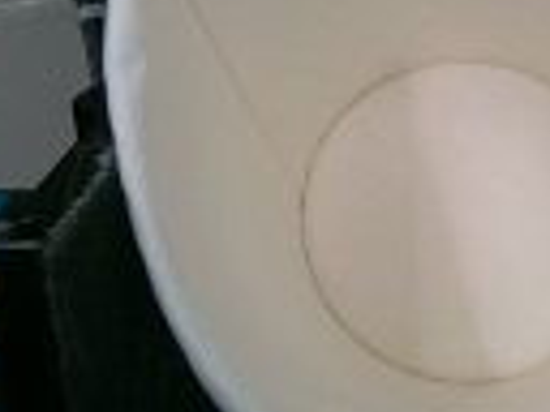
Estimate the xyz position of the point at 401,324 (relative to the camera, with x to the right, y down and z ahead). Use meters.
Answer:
(0.017, 0.016, 0.123)

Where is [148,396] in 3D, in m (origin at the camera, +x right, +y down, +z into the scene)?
(-0.012, 0.018, 0.094)

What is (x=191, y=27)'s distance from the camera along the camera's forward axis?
90 millimetres

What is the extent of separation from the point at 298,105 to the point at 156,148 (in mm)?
43

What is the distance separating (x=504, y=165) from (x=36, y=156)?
127.1cm

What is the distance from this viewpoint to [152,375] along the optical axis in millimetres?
95

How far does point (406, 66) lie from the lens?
0.448ft

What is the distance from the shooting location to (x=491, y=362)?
11.8 cm

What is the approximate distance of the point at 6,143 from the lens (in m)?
1.381

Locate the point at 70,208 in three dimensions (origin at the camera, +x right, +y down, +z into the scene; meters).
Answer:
(-0.017, 0.000, 0.082)

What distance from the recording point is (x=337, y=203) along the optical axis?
131 millimetres

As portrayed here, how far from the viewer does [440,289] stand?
124mm

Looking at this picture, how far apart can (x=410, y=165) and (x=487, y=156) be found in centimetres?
1.1

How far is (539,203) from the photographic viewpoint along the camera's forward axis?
12.7 cm

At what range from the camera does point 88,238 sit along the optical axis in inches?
3.28
